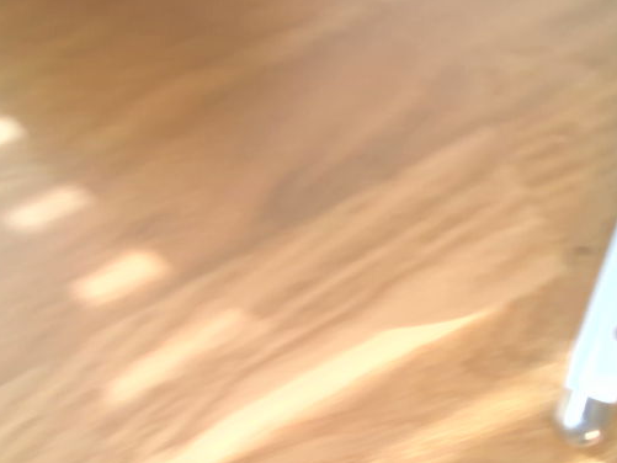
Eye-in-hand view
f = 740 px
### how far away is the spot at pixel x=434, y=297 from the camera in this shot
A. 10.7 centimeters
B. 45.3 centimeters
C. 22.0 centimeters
C.

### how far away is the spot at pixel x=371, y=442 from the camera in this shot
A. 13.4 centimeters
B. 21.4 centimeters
B.

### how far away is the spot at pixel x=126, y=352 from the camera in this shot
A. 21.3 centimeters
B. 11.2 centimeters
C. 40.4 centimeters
A.

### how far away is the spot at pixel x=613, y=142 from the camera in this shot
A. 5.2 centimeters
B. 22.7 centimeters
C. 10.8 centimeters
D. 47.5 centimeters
B.

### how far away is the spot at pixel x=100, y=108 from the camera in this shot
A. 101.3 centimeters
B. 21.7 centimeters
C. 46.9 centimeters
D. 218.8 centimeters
B.

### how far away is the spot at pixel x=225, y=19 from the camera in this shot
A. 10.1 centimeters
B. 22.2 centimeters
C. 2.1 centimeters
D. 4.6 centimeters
B.

